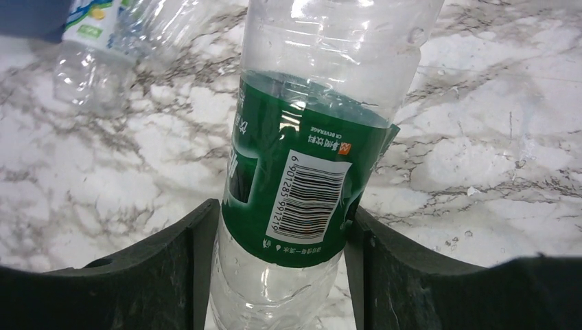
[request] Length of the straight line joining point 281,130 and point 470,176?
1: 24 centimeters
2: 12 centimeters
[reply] 1: 24 centimeters
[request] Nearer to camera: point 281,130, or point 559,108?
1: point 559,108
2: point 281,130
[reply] 2: point 281,130
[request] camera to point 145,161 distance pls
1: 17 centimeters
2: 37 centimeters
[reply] 2: 37 centimeters
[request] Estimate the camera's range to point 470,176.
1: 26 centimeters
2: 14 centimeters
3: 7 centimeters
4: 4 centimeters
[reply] 1: 26 centimeters
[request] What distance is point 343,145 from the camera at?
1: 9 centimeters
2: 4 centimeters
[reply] 1: 9 centimeters
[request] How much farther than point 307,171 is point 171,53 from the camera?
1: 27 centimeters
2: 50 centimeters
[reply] 1: 27 centimeters
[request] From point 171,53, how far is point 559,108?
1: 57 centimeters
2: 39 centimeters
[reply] 2: 39 centimeters
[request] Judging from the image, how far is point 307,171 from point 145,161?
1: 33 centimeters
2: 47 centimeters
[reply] 1: 33 centimeters
